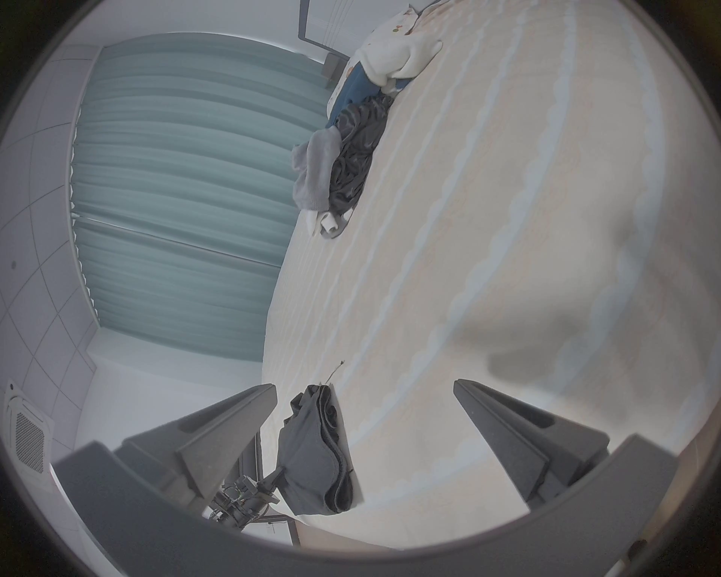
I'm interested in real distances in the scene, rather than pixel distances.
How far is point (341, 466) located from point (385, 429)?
94 millimetres

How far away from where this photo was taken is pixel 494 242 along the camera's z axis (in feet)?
0.381

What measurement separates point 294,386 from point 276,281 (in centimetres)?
159.0

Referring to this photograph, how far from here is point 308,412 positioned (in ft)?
0.890

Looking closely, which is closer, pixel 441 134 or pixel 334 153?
pixel 441 134

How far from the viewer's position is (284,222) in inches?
60.86

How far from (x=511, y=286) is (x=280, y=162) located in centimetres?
164.2

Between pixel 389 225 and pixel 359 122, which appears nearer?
pixel 389 225

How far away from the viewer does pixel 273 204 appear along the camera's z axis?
1427mm

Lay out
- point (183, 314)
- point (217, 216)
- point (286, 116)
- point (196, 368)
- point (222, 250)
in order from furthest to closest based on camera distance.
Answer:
point (196, 368)
point (183, 314)
point (222, 250)
point (217, 216)
point (286, 116)

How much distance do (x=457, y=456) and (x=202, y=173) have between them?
1886 mm

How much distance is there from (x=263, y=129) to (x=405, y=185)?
151.1 centimetres

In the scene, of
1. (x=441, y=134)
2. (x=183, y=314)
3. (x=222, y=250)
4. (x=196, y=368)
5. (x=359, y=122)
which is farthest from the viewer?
(x=196, y=368)

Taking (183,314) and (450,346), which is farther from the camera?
(183,314)

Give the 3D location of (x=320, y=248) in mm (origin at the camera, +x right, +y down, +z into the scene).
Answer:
(-103, -107, 499)

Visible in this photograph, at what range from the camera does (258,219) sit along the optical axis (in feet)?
4.794

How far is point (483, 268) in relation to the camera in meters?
0.121

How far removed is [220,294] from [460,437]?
2235 millimetres

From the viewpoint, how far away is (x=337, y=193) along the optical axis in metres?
0.331

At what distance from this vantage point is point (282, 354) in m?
0.669

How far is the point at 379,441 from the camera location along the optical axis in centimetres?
16.6

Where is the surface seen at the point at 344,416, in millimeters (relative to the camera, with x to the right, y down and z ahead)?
(-20, 170, 231)

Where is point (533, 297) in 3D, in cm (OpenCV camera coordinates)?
(9.8, 0.5, 8.8)
